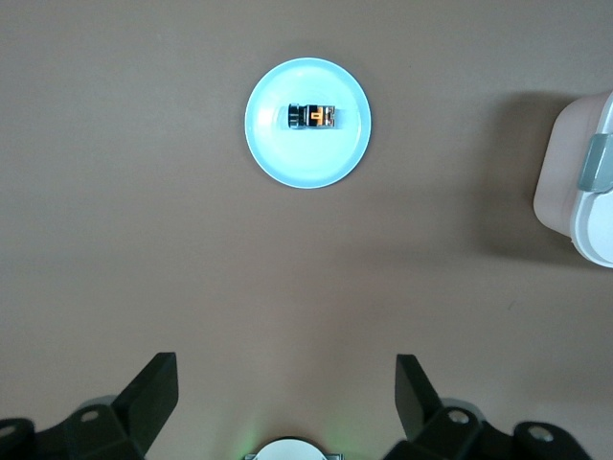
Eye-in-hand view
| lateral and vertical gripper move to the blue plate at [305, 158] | 0.1 inches to the right and 5.6 inches up |
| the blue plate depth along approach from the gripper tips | 16.5 inches |
